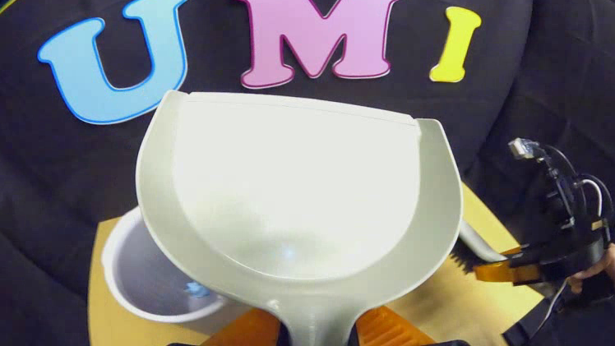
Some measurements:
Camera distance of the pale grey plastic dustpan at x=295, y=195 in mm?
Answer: 155
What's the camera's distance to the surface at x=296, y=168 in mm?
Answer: 159
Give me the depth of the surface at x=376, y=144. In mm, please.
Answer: 171
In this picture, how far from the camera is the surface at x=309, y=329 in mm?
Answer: 95
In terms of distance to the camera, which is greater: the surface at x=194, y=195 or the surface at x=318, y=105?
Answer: surface at x=318, y=105
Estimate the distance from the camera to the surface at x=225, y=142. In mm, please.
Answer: 155
